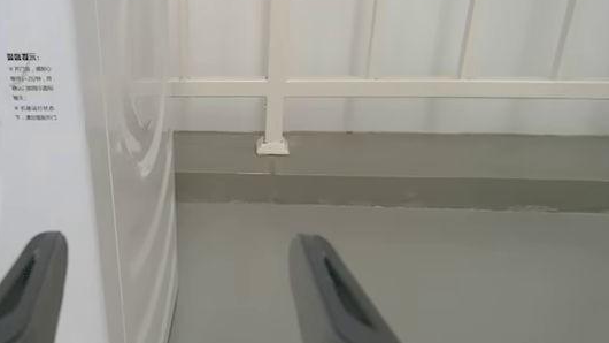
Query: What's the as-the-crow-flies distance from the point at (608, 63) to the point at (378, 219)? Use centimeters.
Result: I'd say 59.5cm.
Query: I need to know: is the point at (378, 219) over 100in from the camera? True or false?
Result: false
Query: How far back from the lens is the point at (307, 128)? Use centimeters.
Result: 138.3cm.
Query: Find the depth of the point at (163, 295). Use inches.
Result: It's roughly 28.1in from the lens.
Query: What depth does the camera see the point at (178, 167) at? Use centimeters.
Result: It's 116.1cm away.
